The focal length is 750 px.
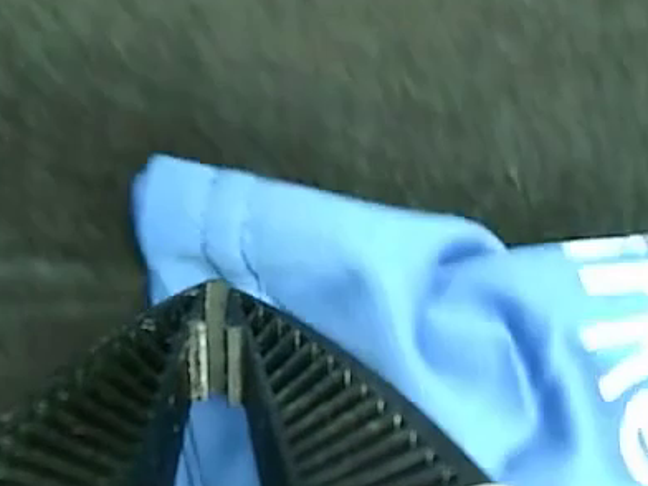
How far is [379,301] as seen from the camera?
133 millimetres

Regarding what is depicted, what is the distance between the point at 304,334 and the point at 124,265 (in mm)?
45

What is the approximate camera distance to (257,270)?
0.424 ft

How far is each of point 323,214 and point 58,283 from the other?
5.3 cm

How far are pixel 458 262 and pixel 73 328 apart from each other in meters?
0.074

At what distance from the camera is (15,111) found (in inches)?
4.88

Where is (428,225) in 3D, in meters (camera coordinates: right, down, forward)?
(0.019, -0.003, 0.137)

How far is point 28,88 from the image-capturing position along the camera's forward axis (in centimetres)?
12.3

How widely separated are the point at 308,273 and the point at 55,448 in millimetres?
54

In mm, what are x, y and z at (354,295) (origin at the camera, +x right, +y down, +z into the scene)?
(5, 9, 132)

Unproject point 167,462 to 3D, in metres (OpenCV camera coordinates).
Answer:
(-0.022, 0.031, 0.108)

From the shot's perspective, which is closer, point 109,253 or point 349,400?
point 349,400

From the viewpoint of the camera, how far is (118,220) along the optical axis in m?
0.138

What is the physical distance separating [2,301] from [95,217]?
24 mm

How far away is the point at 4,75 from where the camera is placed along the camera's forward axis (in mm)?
121

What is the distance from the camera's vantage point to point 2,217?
0.133m

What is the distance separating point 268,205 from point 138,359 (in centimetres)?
3.5

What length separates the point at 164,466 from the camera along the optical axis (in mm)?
105

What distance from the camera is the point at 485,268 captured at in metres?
0.145
